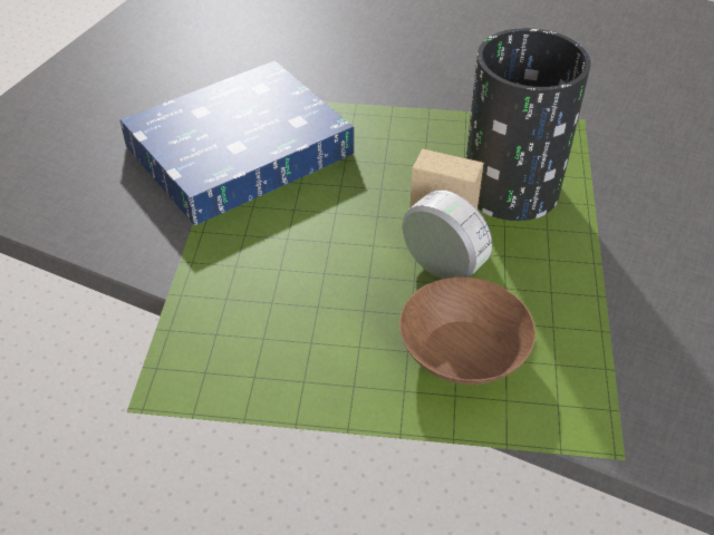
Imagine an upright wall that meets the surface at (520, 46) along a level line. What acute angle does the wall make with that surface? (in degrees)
roughly 0°
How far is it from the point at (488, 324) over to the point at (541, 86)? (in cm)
roughly 26.7 cm
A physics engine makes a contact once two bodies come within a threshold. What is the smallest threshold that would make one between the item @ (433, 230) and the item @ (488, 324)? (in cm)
roughly 0.8 cm
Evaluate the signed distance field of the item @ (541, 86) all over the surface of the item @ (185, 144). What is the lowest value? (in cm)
roughly 12.7 cm
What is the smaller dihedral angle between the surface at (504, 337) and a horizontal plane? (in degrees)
roughly 45°
